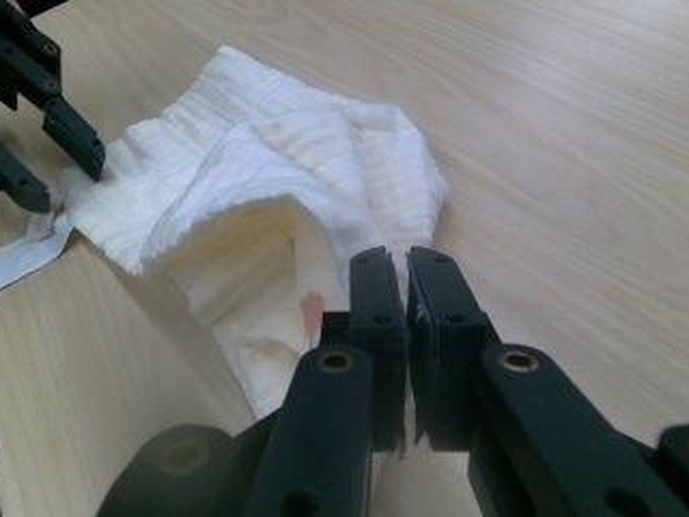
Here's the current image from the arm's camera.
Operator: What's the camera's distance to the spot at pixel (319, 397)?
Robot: About 0.062 metres.
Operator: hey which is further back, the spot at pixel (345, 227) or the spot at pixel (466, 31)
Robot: The spot at pixel (466, 31) is the more distant one.
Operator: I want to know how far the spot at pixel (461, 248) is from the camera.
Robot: That's 0.189 metres.
